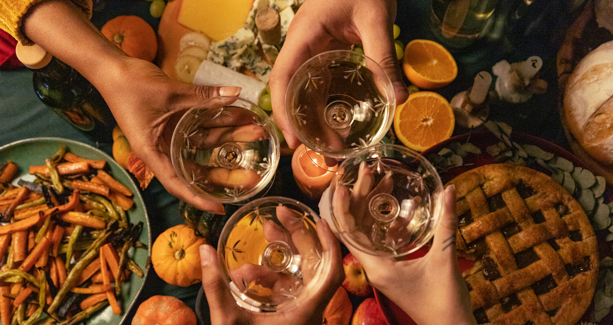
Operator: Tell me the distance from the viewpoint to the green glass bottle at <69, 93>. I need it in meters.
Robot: 0.403 m.
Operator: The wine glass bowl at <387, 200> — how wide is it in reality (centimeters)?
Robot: 10.6 cm.
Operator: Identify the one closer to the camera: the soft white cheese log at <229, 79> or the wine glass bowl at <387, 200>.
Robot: The wine glass bowl.
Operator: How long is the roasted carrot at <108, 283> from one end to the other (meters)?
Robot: 0.076 m.
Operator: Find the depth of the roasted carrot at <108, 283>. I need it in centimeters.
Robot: 41.3 cm.
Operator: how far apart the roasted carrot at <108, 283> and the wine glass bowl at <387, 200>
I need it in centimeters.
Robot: 31.5 cm.
